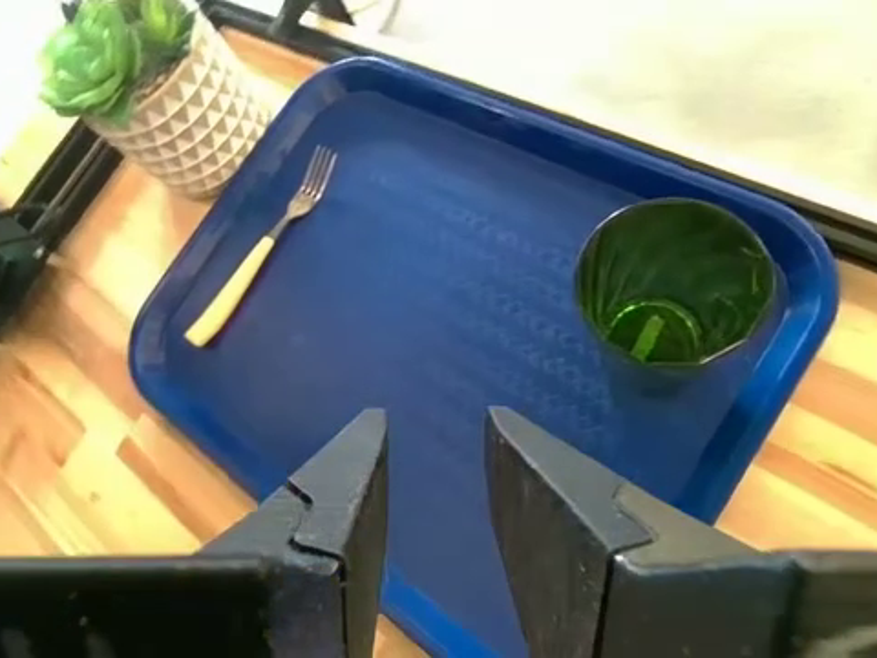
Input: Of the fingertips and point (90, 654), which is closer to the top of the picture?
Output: The fingertips.
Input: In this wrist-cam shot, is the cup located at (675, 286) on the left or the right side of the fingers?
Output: Right.
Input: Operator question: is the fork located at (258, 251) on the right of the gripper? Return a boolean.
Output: False
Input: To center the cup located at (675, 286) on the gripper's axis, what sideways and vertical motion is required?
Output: 16.5 cm to the right / 4.5 cm down.
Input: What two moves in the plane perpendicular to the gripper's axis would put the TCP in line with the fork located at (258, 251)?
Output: 12.1 cm to the left / 6.0 cm down.
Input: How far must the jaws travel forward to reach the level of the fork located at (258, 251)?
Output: Approx. 40.9 cm.
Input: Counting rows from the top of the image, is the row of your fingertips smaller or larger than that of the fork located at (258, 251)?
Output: Larger.
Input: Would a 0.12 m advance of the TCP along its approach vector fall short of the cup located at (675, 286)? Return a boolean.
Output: True
